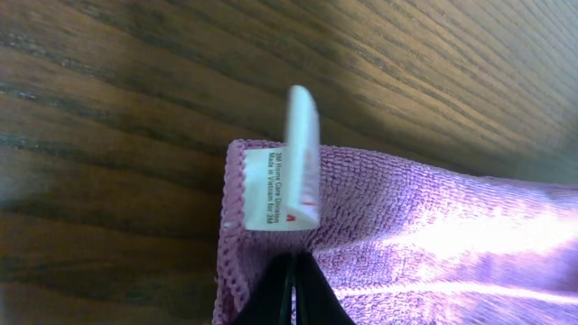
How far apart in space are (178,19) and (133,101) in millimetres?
24

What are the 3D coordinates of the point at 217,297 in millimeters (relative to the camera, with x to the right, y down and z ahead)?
(-21, 38, 83)

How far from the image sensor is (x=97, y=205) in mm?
70

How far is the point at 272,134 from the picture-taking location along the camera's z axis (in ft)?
0.302

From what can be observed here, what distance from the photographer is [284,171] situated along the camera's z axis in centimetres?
8.5

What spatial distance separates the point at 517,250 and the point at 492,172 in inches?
1.75

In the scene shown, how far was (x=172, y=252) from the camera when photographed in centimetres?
8.1

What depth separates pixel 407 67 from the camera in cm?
12.1

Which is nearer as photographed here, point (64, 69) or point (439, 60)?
point (64, 69)

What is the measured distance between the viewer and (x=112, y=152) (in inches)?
2.77

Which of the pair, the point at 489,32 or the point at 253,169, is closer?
the point at 253,169

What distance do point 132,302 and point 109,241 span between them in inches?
0.72

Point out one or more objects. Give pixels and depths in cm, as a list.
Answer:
- cloth (433, 236): 12.4 cm

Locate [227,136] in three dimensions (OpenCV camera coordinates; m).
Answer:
(-0.019, -0.008, 0.085)

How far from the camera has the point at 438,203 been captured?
120 millimetres

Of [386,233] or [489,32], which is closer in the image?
[386,233]

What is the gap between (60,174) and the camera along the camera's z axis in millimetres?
66

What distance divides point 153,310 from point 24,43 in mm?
70
